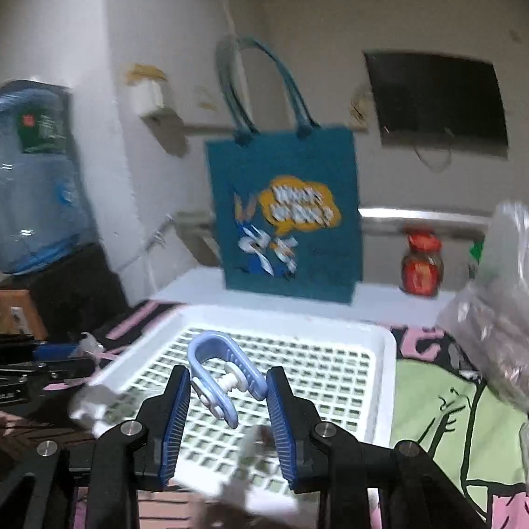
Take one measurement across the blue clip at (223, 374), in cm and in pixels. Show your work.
True size ≈ 2.8 cm
Opposite edges: (198, 397), (246, 355)
Size in the image = √((246 - 198)² + (397 - 355)²) = 64 px
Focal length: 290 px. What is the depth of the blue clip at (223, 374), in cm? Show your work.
Distance = focal length · true size / size in the image = 290 · 2.8 / 64 = 12.7 cm
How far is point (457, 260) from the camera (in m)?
0.41
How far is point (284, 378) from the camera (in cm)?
11.1
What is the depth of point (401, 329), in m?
0.35
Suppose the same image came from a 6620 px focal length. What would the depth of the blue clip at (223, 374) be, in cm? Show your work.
Distance = focal length · true size / size in the image = 6620 · 2.8 / 64 = 289.6 cm
